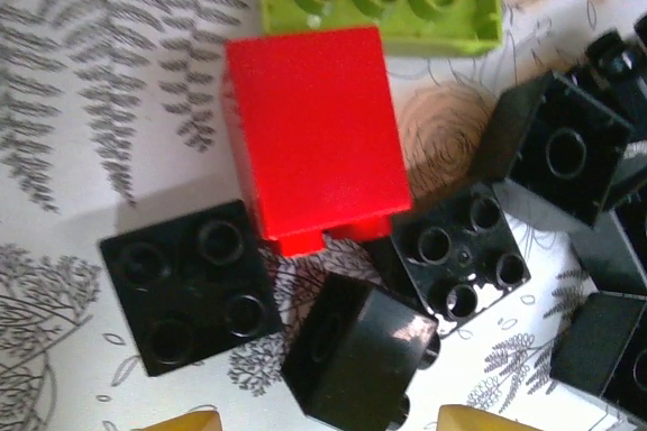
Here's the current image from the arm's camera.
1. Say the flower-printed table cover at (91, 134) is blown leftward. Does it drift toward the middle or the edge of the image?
the edge
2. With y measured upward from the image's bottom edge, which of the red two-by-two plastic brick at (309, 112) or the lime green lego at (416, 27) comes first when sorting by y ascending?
the red two-by-two plastic brick
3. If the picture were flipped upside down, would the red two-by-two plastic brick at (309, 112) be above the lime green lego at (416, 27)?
yes
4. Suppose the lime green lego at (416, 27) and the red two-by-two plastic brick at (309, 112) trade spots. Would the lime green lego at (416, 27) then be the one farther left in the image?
yes
